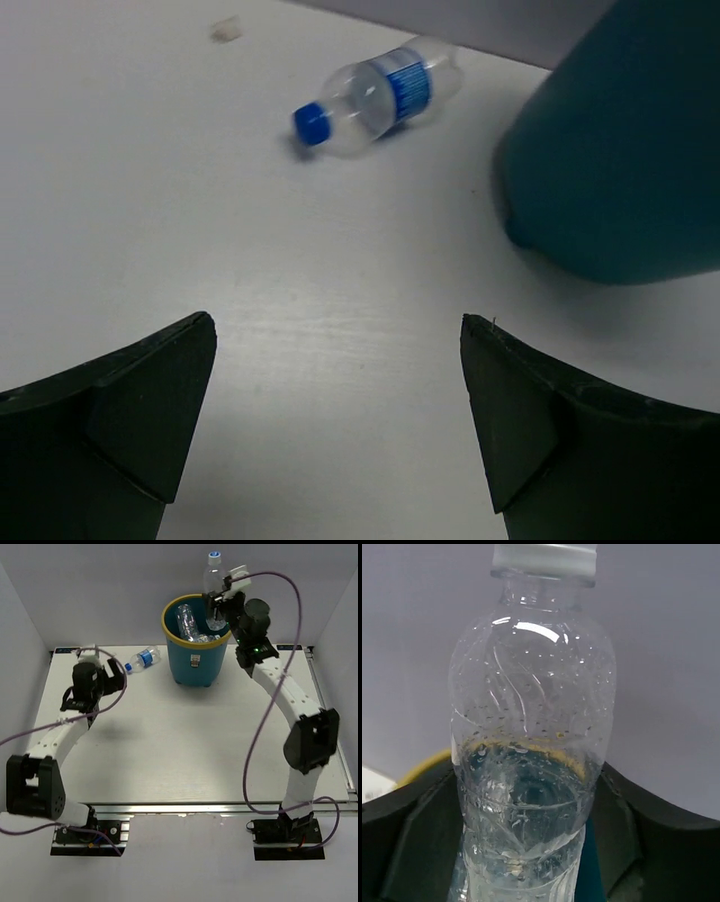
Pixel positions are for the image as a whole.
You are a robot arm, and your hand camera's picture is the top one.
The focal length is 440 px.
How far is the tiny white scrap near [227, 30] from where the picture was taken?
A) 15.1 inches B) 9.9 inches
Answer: A)
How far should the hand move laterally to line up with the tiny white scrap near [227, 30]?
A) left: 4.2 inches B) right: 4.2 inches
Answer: A)
